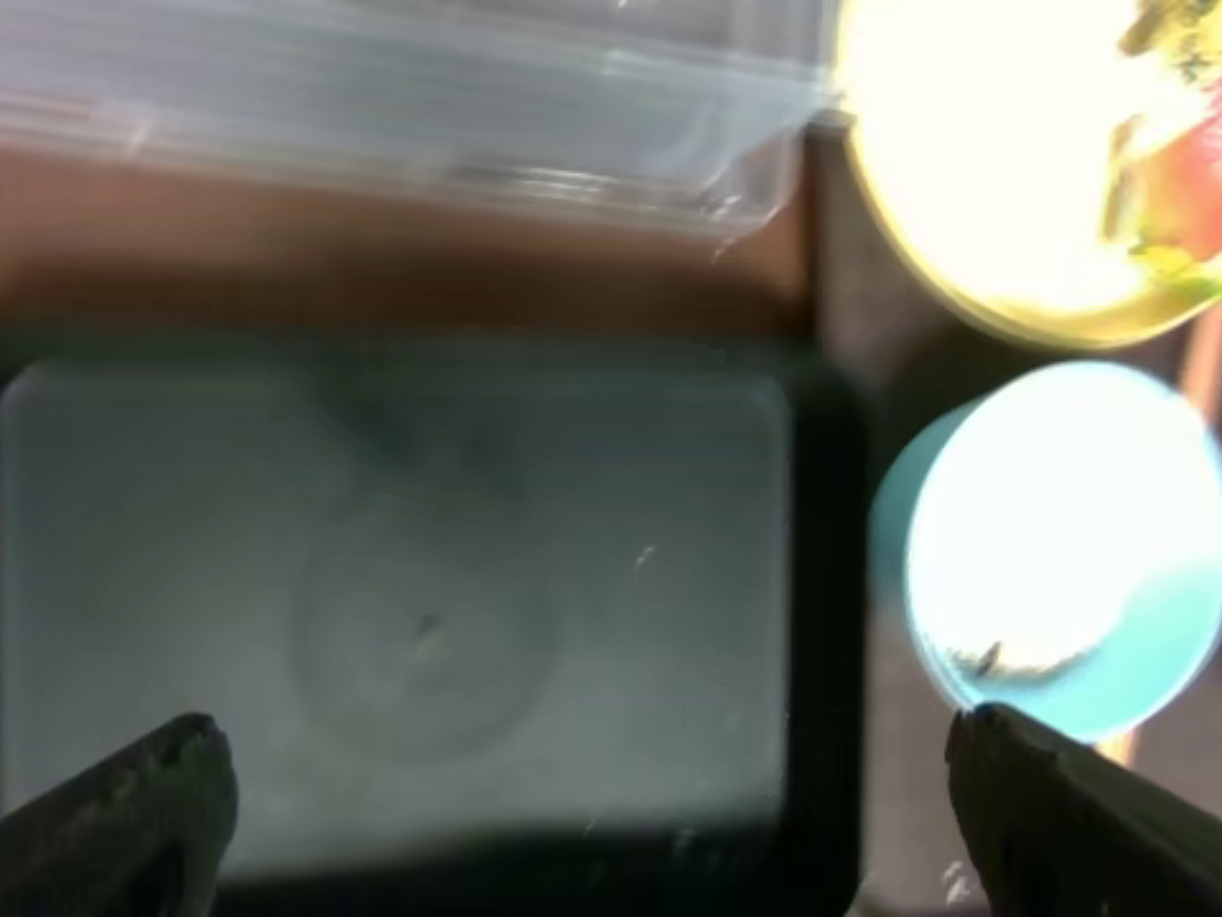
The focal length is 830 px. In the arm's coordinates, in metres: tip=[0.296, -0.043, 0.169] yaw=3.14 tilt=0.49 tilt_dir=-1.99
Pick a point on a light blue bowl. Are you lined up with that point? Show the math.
Light blue bowl: pixel (1073, 467)
Spot straight below the gripper: (465, 559)
Error right in the image ≈ 0.220 m
Error up in the image ≈ 0.031 m
Image right, in the arm's axes = (cos(yaw), sin(yaw)) = (cos(3.14), sin(3.14)) = (-1.000, 0.002)
Image up, in the arm's axes = (-sin(yaw), cos(yaw)) = (-0.002, -1.000)
Move = error right × image right + error up × image up = 0.220 × (-1.000, 0.002) + 0.031 × (-0.002, -1.000) = (-0.220, -0.031) m
New position = tip + move = (0.296, -0.043) + (-0.220, -0.031) = (0.076, -0.074) m
Length of the move = √((-0.220)² + (-0.031)²) = 0.222 m
Lined up (within 0.02 m)? 0.222 ≥ 0.02, so no
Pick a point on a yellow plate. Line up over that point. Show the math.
Yellow plate: pixel (989, 80)
Spot straight below the gripper: (465, 559)
Error right in the image ≈ 0.186 m
Error up in the image ≈ 0.171 m
Image right, in the arm's axes = (cos(yaw), sin(yaw)) = (cos(3.14), sin(3.14)) = (-1.000, 0.002)
Image up, in the arm's axes = (-sin(yaw), cos(yaw)) = (-0.002, -1.000)
Move = error right × image right + error up × image up = 0.186 × (-1.000, 0.002) + 0.171 × (-0.002, -1.000) = (-0.186, -0.171) m
New position = tip + move = (0.296, -0.043) + (-0.186, -0.171) = (0.110, -0.214) m
Length of the move = √((-0.186)² + (-0.171)²) = 0.253 m
Lined up before moving (within 0.02 m)? 0.253 ≥ 0.02, so no
